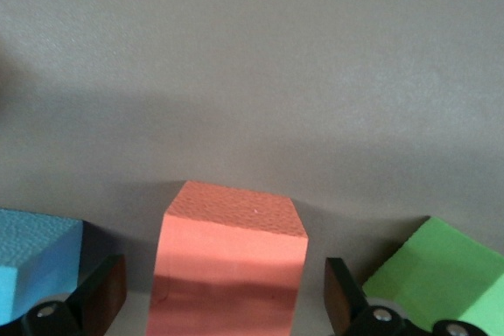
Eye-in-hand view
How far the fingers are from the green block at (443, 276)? about 10.5 cm
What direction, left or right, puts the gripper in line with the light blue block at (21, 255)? left
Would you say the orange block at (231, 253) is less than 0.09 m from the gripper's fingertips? yes
